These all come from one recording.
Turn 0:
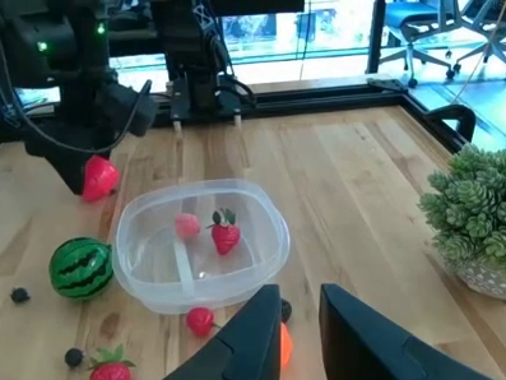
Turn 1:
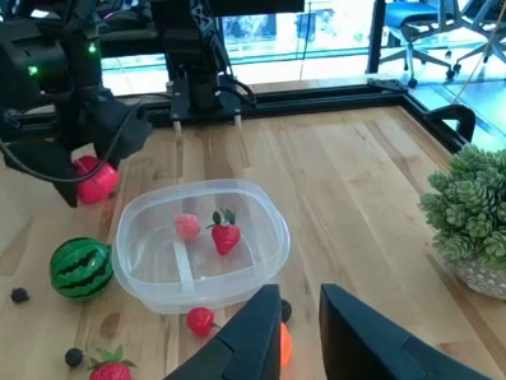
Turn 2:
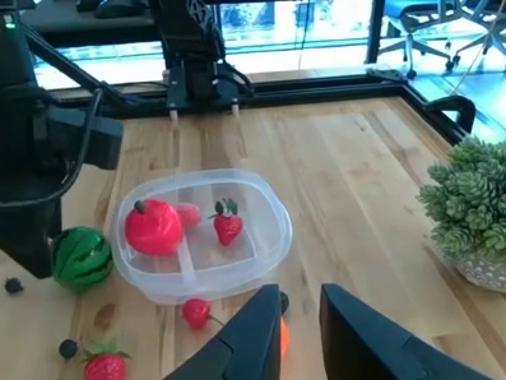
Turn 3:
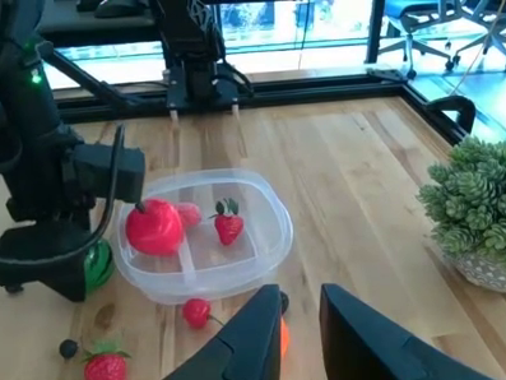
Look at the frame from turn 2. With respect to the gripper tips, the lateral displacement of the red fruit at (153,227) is 12.1 cm to the left.
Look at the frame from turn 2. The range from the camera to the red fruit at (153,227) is 40.9 cm.
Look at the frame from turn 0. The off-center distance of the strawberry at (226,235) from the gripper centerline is 5.3 cm to the left.
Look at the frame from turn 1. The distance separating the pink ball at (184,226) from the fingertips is 38.4 cm.
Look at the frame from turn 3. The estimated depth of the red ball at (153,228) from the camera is 41.2 cm.
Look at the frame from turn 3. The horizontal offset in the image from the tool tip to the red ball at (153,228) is 12.2 cm to the left.
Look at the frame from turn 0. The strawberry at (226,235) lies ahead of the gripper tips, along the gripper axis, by 32.4 cm.
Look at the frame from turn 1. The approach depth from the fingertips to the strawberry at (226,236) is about 32.2 cm.
